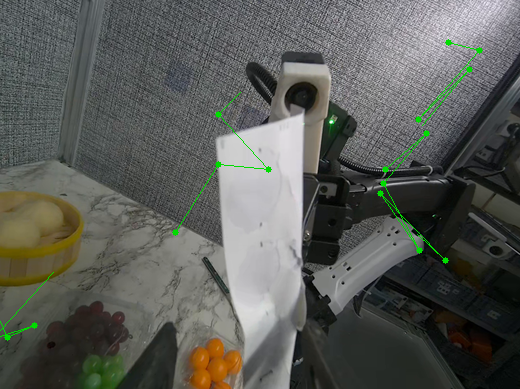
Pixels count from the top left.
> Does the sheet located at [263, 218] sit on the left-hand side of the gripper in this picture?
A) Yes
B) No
B)
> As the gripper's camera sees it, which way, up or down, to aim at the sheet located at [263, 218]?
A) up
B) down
A)
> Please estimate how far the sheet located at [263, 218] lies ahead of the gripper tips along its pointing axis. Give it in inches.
0.4 inches
